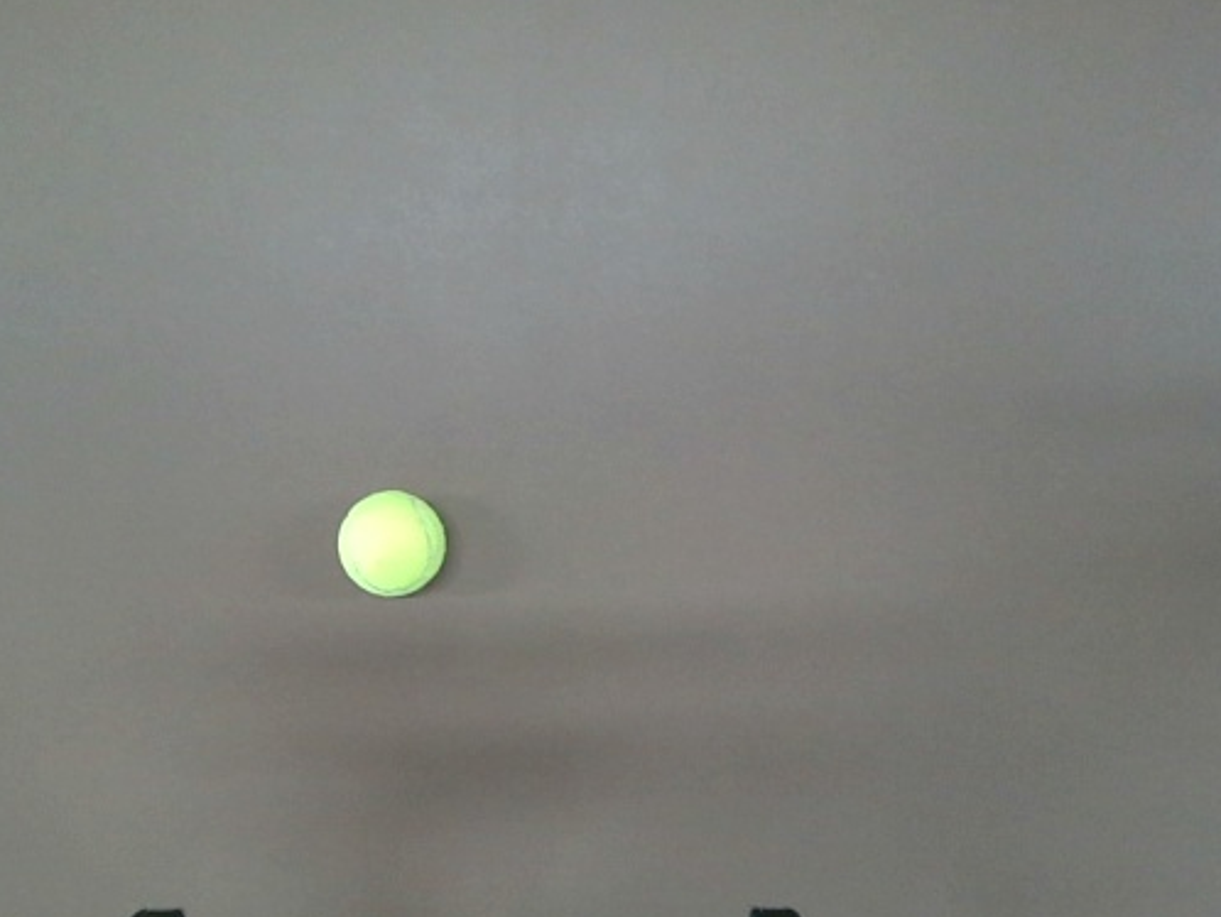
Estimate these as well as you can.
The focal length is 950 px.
The physical width of the tennis ball at [391, 533] comes out to 2.6 inches.
From the viewpoint of this photo, the tennis ball at [391, 533] is 22.9 inches away.
